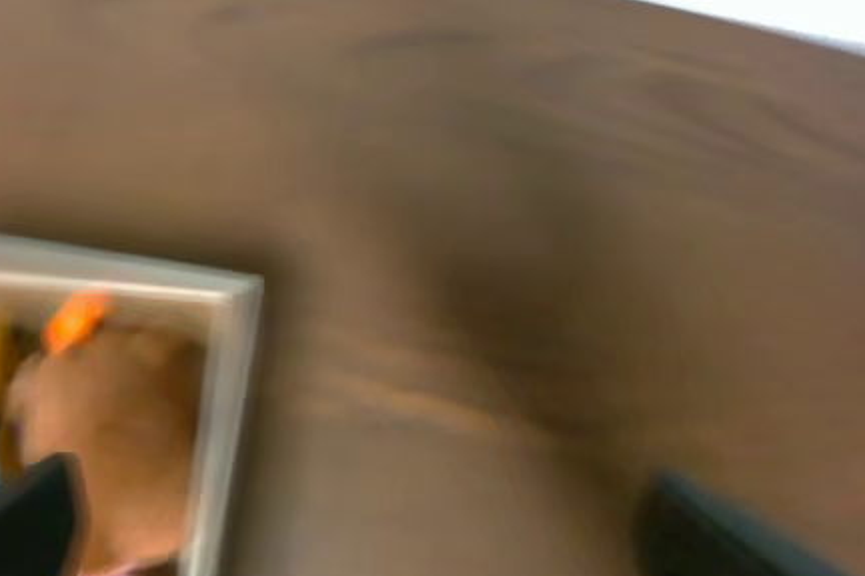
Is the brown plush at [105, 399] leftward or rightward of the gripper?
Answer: Left
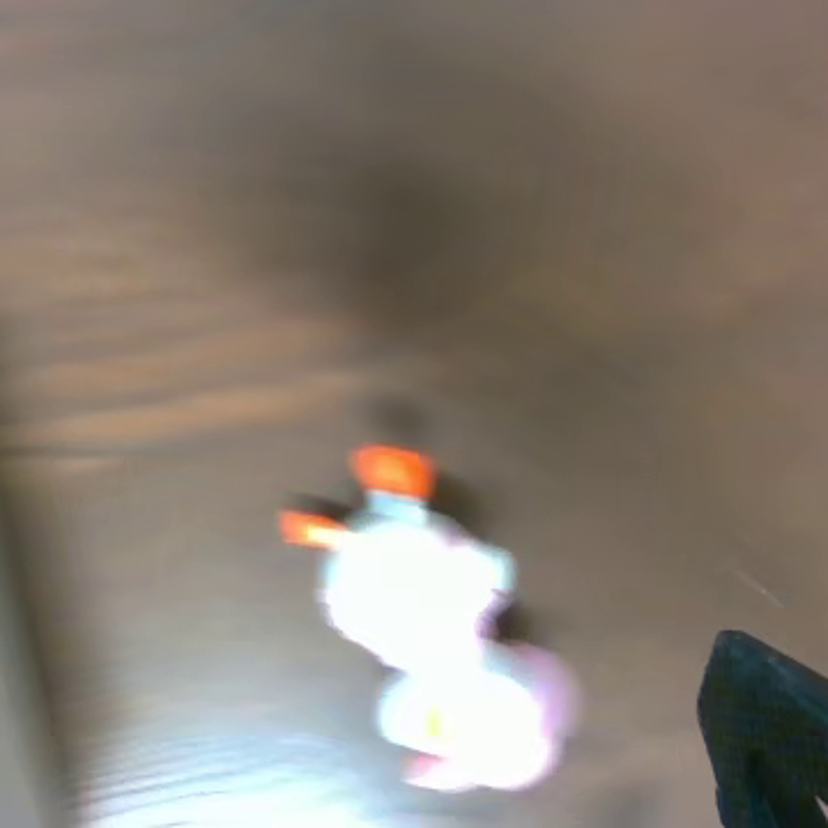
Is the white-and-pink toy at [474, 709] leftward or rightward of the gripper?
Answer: Right
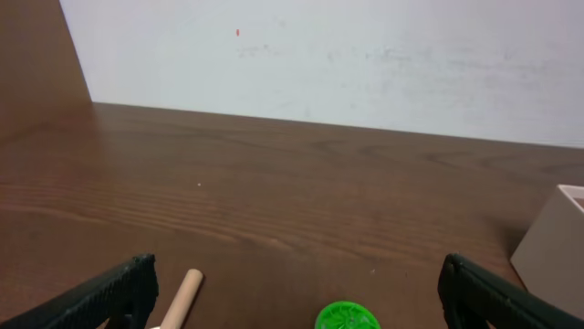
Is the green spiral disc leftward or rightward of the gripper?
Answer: Right
